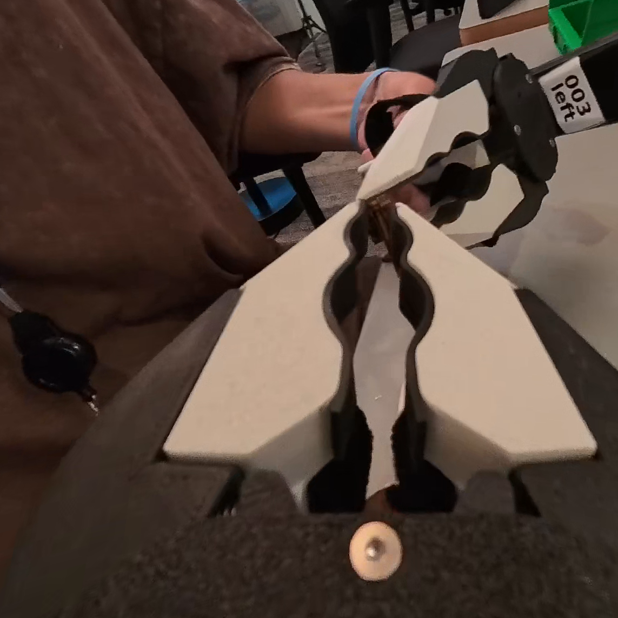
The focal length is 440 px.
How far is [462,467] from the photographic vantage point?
0.070 metres

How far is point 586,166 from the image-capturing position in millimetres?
322

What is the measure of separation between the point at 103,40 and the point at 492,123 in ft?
0.839

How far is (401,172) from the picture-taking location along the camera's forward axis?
0.534 feet

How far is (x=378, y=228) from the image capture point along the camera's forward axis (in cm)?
14.3

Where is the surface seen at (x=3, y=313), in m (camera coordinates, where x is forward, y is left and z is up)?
(0.254, 0.148, 0.002)

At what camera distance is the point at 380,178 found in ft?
0.533

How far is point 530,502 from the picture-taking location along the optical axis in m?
0.059

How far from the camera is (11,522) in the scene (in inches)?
9.64

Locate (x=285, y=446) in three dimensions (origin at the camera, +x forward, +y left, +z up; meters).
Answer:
(0.071, 0.002, -0.020)

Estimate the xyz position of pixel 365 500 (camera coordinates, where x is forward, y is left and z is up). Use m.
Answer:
(0.231, -0.033, -0.094)

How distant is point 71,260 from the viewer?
26.9 centimetres

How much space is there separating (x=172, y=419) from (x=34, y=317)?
214 millimetres

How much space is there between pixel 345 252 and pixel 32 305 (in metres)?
0.222

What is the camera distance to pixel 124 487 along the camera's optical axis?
0.069 metres
